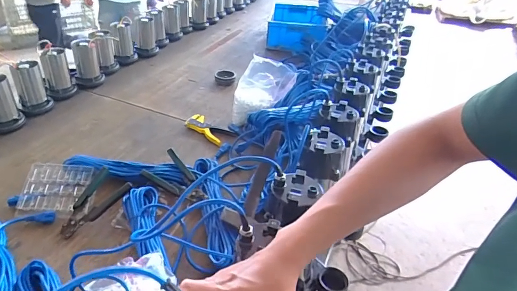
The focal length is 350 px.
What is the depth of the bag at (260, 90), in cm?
114.7
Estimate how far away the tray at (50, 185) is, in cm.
88.3
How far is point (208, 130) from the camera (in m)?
1.145
